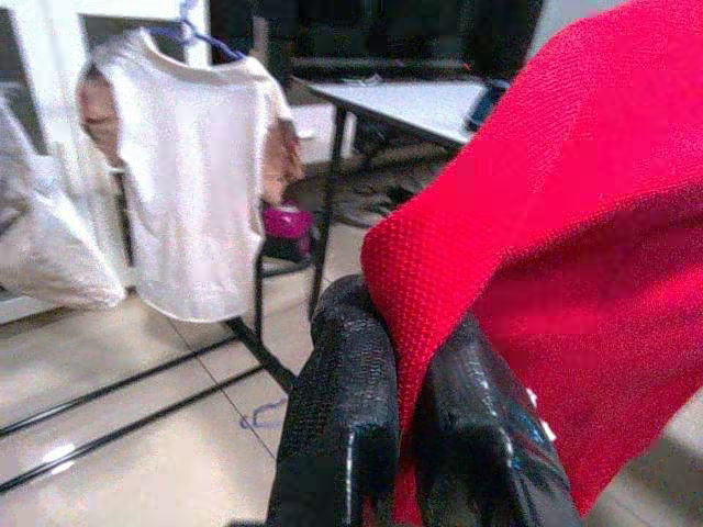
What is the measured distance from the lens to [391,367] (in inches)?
2.37

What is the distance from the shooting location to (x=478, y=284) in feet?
0.211

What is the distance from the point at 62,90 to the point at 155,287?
0.488 m

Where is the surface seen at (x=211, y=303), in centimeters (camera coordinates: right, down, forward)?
(-30.8, 8.8, 95.8)

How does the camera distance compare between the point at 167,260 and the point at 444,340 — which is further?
the point at 167,260

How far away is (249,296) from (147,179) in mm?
322

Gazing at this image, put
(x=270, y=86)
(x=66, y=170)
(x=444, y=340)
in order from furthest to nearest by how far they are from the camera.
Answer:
(x=66, y=170)
(x=270, y=86)
(x=444, y=340)

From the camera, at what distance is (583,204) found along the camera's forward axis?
0.077m

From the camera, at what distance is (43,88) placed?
960 millimetres

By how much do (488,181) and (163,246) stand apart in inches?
36.19

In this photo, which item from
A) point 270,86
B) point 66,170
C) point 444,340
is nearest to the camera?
point 444,340

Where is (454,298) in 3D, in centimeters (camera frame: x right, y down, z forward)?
(1.4, 0.5, 6.3)

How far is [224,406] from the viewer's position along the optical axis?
3.438 ft

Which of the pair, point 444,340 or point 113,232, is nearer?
point 444,340

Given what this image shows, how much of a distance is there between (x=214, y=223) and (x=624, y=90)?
2.829ft

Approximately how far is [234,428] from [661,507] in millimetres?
932

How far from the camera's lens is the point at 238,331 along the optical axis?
1257 mm

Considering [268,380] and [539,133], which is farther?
[268,380]

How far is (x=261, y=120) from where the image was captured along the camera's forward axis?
2.581 ft

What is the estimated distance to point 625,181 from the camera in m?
0.081

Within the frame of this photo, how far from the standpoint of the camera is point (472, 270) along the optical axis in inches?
2.51

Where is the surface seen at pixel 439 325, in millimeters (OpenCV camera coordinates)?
(12, 9, 63)

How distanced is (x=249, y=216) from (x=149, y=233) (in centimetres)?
20.1
